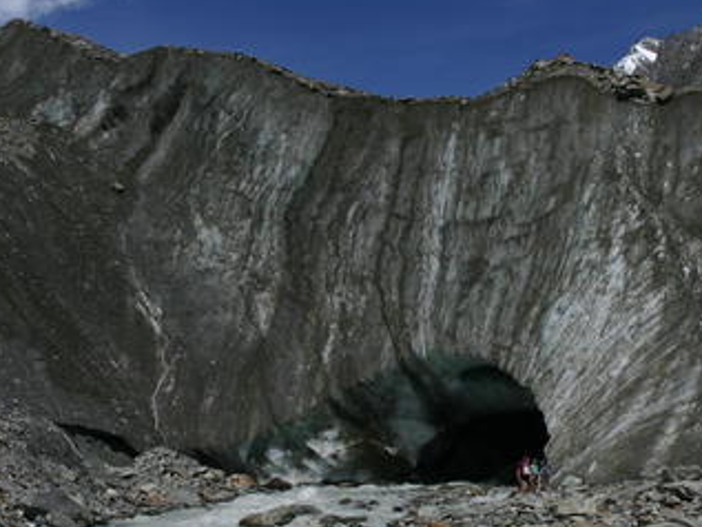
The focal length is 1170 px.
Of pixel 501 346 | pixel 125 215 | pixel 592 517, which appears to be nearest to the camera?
pixel 592 517

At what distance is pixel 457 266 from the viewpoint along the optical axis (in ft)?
96.1

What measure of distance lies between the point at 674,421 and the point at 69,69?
73.8 ft

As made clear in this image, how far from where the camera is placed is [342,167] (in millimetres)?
32413

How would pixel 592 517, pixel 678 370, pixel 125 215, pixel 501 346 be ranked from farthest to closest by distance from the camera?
pixel 125 215
pixel 501 346
pixel 678 370
pixel 592 517

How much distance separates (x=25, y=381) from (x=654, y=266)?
14649 mm

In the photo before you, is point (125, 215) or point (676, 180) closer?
point (676, 180)

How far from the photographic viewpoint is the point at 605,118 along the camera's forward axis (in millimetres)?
28250

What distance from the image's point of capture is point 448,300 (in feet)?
95.2

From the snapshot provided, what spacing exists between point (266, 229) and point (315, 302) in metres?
3.07

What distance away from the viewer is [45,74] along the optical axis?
37.4 meters

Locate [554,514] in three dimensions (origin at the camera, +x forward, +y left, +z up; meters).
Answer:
(18.90, -3.36, -4.14)

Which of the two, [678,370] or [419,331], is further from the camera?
[419,331]

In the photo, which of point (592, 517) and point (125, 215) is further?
point (125, 215)

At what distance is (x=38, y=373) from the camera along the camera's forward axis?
2844cm

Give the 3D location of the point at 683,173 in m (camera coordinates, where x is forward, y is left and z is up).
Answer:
(26.60, -7.63, 2.07)

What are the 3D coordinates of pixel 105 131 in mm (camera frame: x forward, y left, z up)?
(36007, 7165, 3822)

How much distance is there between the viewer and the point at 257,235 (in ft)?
108

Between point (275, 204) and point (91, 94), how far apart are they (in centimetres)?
742

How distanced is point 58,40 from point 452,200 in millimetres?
14737

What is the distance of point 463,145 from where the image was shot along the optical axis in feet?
99.4

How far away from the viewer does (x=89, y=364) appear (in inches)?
1170

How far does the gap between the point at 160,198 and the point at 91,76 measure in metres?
5.04
